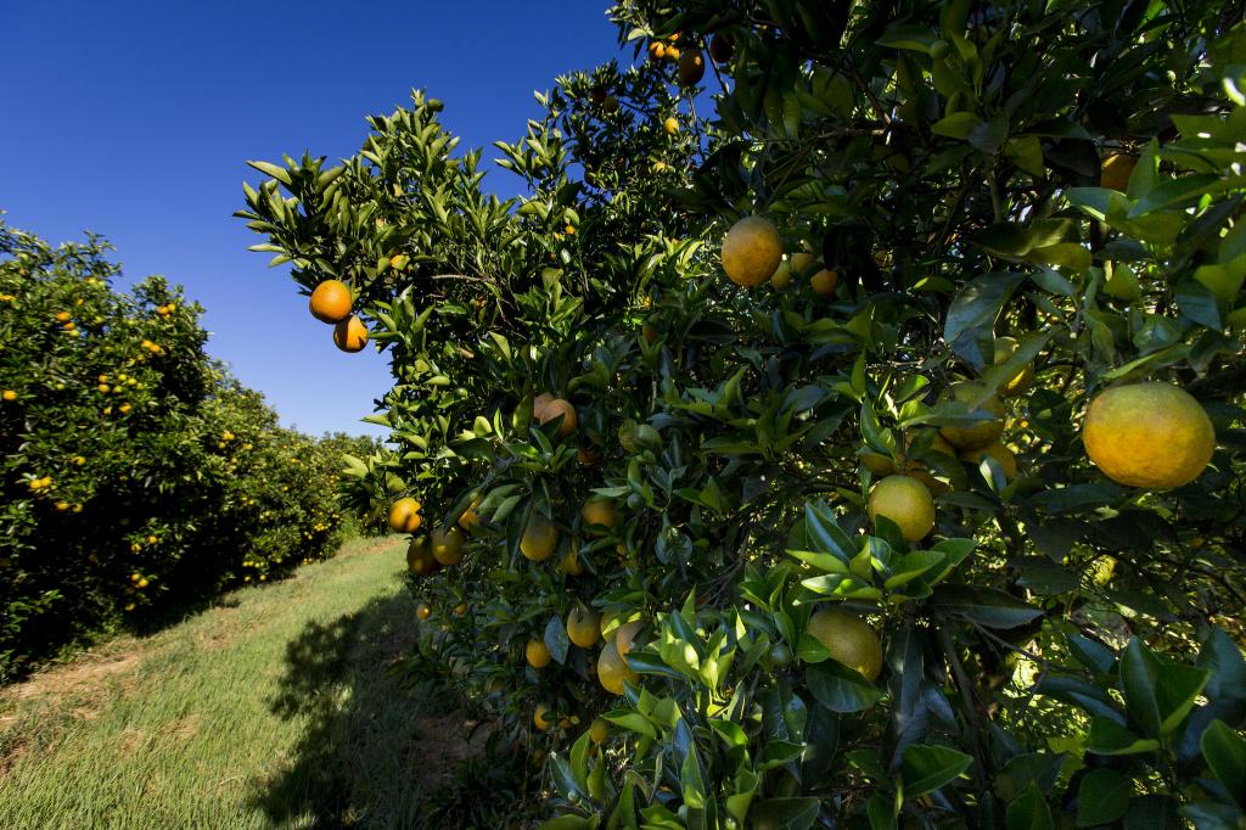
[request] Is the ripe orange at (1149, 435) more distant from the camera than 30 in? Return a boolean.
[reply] false
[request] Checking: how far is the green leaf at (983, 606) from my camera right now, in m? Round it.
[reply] ~0.42 m
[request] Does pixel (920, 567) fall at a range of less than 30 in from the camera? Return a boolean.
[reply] true
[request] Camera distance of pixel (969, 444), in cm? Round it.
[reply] ~49 cm
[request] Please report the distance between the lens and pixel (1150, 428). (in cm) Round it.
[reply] ~35 cm
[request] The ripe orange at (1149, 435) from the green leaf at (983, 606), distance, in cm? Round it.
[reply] ~15 cm
